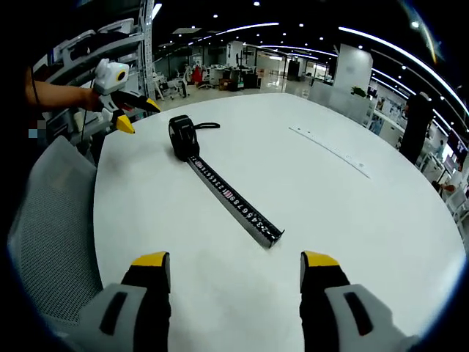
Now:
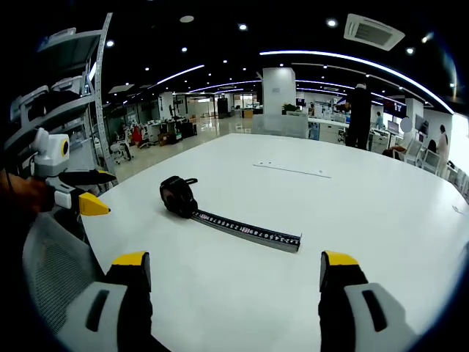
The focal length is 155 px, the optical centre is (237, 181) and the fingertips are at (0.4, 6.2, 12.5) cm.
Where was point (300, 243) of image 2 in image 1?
[277, 239]
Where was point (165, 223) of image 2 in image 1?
[162, 159]
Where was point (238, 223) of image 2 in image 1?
[225, 183]
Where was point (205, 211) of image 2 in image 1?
[202, 159]
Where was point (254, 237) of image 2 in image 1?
[231, 206]
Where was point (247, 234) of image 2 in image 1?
[226, 199]
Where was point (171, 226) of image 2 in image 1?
[165, 163]
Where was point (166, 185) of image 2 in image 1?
[172, 122]
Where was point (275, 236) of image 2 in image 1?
[254, 216]
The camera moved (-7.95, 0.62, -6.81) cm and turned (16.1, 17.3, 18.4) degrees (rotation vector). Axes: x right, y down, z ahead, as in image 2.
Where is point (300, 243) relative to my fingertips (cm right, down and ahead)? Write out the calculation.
In image 1: (277, 239)
Lens distortion: too large to triangulate
Depth ~ 23.3 cm
Right of the camera ~ 10.6 cm
Down from the camera ~ 10.5 cm
From the fingertips = (right, down, depth) - fingertips = (10.6, 10.5, 23.3) - (0.4, 6.2, 12.5) = (10.2, 4.3, 10.8) cm
Would the fingertips close on that exact spot? no
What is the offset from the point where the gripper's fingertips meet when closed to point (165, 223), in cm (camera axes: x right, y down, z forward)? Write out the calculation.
In image 1: (162, 159)
Lens distortion: small
Without the rotation = (162, 159) rotated by (-16.1, -17.3, -18.4) degrees = (93, 243)
Parallax in x = 93 - 165 = -72 px
Pixels from centre = 93 - 237 = -144 px
Depth = (focal length * move right - pixels from centre * move ahead) / parallax = (155 * (-7.95) - (-144) * (-6.81)) / (-72) = (-1232.25 - 980.64) / (-72) = -2212.89 / (-72) = 30.7 cm
Right of the camera ~ -15.8 cm
Down from the camera ~ 9.2 cm
From the fingertips = (right, down, depth) - fingertips = (-15.8, 9.2, 30.7) - (0.4, 6.2, 12.5) = (-16.2, 3.0, 18.2) cm
Would the fingertips close on that exact spot? no
